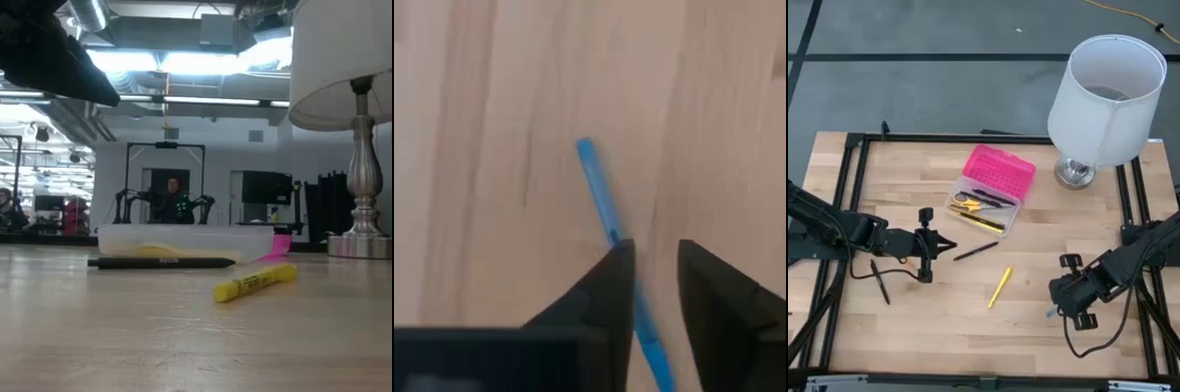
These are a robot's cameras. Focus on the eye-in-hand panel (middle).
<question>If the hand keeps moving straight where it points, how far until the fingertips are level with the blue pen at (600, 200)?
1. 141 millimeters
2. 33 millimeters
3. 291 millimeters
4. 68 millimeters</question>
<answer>4.</answer>
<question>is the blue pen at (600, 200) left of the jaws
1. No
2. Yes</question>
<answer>2.</answer>
